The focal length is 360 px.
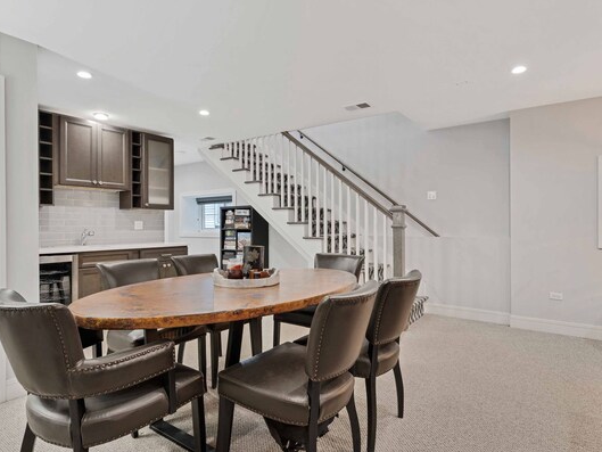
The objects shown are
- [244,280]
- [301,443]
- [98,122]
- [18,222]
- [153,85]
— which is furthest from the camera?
[98,122]

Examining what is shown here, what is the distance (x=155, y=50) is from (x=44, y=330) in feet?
6.99

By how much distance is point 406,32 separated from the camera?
2368mm

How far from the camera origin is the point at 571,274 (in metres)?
3.88

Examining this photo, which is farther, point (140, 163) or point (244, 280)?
point (140, 163)

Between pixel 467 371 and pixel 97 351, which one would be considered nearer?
pixel 97 351

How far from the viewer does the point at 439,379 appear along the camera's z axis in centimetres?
280

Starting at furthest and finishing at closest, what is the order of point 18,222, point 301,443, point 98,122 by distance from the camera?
point 98,122 → point 18,222 → point 301,443

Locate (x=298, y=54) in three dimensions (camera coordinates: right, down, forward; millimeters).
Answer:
(-17, -1272, 2687)

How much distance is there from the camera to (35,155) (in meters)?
2.69

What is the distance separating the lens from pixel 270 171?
5257 mm

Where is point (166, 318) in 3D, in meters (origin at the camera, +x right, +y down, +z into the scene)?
(-0.52, 0.36, 1.41)

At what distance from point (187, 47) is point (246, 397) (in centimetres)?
230

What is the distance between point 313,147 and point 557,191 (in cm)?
349

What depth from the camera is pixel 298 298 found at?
5.70 ft

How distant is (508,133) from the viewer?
4453 millimetres

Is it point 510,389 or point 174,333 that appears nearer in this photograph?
point 174,333

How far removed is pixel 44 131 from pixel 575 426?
541 cm

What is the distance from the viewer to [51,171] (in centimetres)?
414

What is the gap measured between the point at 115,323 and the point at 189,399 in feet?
1.56

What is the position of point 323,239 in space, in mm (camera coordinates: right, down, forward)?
(296, 176, 4739)

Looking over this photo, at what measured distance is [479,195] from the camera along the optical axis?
4.66 m

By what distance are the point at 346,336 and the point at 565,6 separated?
2.26 metres
